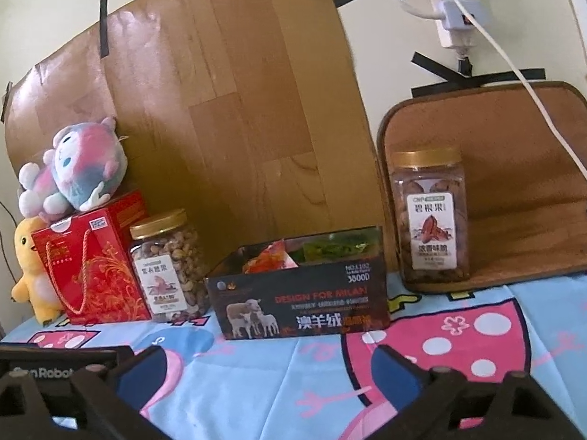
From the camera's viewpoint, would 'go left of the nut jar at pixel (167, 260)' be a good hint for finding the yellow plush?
yes
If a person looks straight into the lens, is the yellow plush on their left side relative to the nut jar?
no
